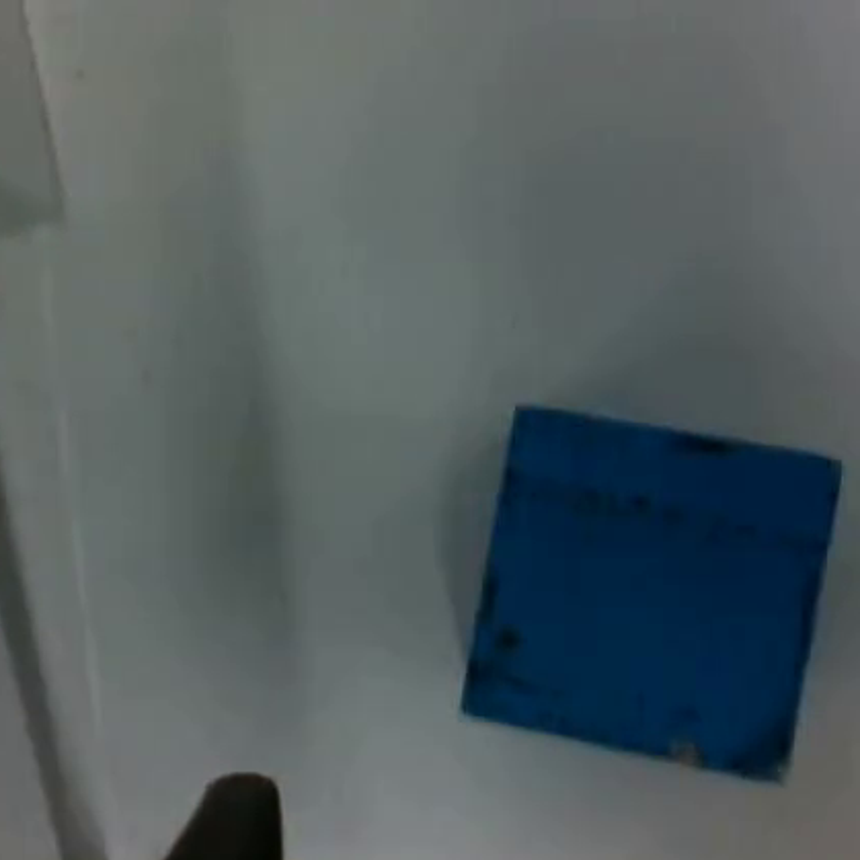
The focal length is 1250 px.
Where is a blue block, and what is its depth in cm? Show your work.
Location: (649, 594)
Edges: (487, 562), (816, 622)
Span in pixels = sqrt((816 - 487)^2 + (622 - 562)^2) = 334 px
Real span ≈ 5.0 cm
Depth = focal length * real span / span in pixels = 1250 * 5.0 / 334 = 18.7 cm
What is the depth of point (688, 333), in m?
0.25
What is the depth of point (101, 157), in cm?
26.7
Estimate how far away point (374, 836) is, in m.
0.25
